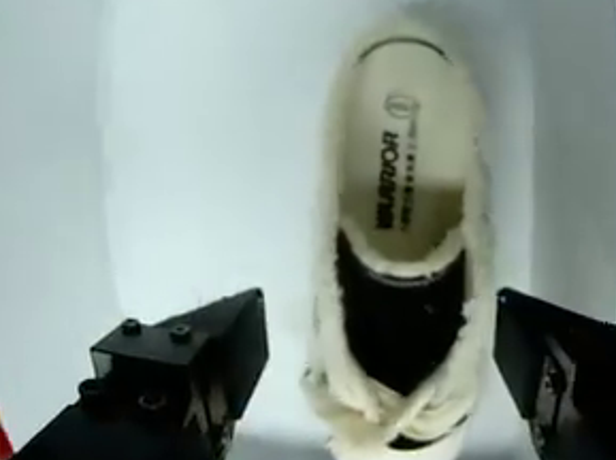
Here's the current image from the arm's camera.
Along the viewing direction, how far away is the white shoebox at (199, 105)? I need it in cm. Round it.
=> around 28cm
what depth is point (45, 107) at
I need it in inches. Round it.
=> around 10in
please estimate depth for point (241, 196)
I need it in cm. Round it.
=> around 28cm
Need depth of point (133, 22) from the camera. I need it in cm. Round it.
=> around 28cm
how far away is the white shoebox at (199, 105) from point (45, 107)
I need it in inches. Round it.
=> around 4in
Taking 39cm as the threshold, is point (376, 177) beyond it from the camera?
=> no
